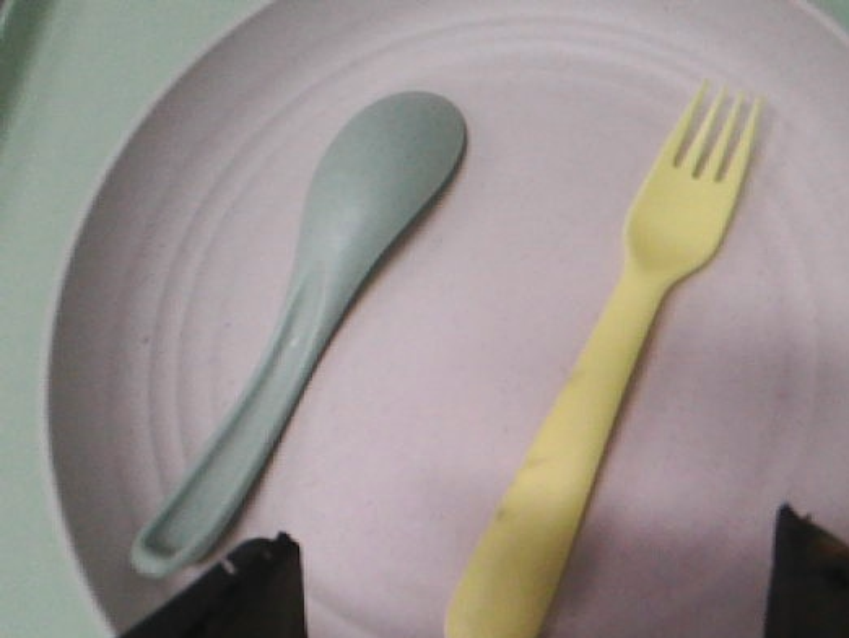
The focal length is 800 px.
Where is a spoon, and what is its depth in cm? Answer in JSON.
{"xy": [392, 158], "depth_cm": 21.9}
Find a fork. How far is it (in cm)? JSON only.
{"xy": [677, 220], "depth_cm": 21.5}
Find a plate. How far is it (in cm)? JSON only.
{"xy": [815, 370], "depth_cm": 20.5}
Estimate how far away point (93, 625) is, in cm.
21.2
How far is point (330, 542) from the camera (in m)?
0.21
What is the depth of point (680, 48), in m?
0.22
